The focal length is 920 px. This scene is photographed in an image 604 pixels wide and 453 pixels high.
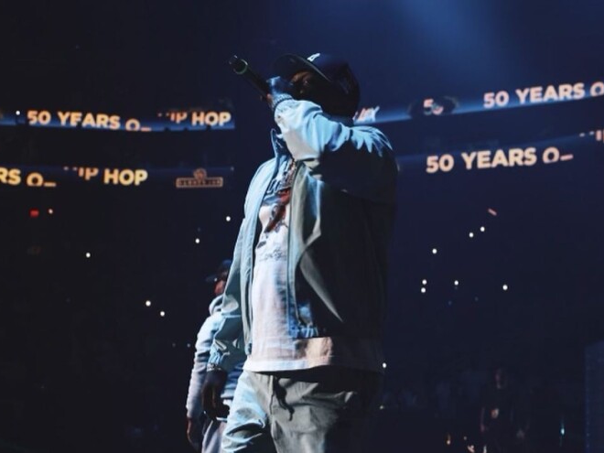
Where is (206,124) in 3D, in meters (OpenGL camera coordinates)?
(-2.85, 3.06, -27.46)

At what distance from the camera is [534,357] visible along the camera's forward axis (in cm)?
2097

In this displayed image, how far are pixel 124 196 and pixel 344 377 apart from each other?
25.7m

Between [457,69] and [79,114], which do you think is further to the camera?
[79,114]

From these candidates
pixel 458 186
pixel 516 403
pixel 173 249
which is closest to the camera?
pixel 516 403

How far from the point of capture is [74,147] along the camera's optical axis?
27.3 m

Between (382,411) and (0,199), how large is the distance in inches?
681

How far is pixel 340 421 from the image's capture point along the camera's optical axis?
2.66 m

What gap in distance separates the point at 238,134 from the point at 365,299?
19.8 meters

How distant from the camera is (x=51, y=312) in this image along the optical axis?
73.6 feet

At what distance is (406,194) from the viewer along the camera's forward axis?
82.3ft

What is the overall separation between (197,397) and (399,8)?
1723 centimetres

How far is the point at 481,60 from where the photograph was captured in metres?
21.8

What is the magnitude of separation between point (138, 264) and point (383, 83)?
30.1 feet

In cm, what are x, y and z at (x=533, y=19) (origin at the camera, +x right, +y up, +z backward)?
(491, 438, -1936)

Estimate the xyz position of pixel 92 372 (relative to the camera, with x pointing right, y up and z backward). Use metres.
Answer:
(-4.15, -2.89, -18.29)

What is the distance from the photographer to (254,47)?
20990 mm

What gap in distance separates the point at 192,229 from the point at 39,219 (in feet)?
15.2

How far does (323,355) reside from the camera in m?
2.67

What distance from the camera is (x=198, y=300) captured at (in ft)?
81.5

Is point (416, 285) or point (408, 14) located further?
point (416, 285)

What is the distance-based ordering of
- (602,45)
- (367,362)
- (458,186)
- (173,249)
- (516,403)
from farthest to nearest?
1. (173,249)
2. (458,186)
3. (602,45)
4. (516,403)
5. (367,362)
